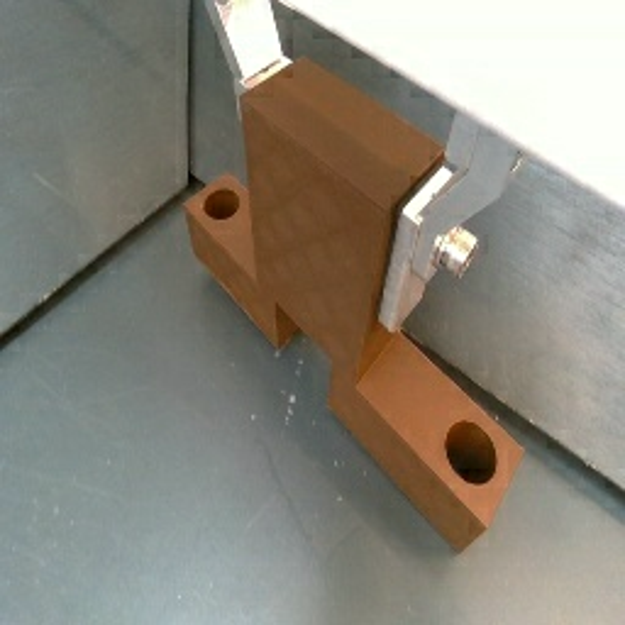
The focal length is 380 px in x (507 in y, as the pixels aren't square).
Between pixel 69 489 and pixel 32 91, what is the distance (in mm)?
167

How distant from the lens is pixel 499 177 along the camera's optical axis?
0.307ft

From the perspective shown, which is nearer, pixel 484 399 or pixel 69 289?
pixel 484 399

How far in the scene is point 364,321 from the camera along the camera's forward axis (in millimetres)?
139

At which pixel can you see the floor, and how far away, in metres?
(147,491), 0.168 metres

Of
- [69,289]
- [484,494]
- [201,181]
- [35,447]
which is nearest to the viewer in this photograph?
[484,494]

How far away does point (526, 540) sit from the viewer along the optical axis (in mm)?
158

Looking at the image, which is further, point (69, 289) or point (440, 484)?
point (69, 289)

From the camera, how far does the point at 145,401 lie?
0.190 m

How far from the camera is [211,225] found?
21.5cm

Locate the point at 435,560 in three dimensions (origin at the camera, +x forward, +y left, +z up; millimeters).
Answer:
(154, -53, -75)

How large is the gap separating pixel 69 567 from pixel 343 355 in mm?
128

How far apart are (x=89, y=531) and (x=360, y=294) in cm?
13.5

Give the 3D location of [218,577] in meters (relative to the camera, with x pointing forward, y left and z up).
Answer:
(0.151, 0.034, -0.078)

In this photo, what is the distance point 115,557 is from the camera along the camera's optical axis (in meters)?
0.154

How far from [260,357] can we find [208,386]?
1.13 inches

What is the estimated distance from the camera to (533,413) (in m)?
0.175

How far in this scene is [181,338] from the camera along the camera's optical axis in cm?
21.1
